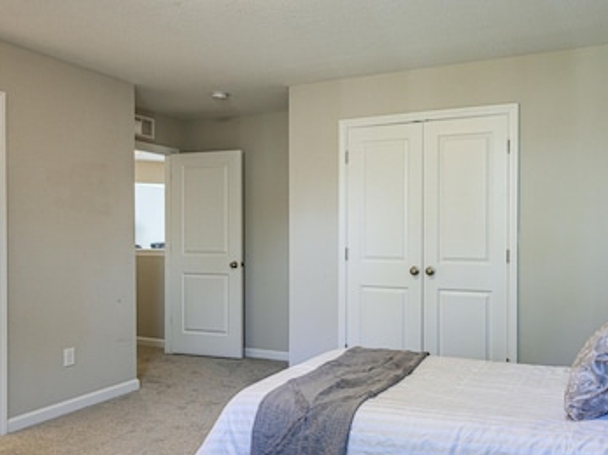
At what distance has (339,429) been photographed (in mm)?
1965

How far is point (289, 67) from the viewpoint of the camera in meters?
4.00

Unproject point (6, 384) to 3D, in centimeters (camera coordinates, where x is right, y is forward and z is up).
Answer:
(-187, 370, -102)

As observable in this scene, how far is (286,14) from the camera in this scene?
3040 millimetres

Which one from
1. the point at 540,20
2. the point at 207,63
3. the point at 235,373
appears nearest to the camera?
the point at 540,20

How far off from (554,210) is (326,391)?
211cm

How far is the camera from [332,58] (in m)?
3.76

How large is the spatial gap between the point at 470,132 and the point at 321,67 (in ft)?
4.03

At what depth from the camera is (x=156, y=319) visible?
21.1 feet

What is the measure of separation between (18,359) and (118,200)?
4.45 ft

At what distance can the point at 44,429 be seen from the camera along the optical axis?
3.74m

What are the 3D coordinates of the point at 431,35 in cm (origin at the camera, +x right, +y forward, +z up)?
(83, 320, 122)

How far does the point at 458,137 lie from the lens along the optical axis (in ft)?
12.0

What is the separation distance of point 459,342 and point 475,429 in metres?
1.97

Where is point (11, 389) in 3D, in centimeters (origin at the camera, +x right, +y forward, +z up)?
(-185, 374, -106)

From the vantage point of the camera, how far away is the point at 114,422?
12.5ft

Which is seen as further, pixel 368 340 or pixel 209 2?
pixel 368 340

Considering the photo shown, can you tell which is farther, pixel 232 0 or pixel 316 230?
pixel 316 230

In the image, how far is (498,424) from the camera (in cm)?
176

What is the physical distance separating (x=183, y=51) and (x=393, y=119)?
1556 millimetres

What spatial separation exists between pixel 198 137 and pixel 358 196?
2.59 meters

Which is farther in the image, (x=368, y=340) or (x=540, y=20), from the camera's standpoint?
(x=368, y=340)

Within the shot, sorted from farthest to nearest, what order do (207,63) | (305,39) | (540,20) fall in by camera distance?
1. (207,63)
2. (305,39)
3. (540,20)
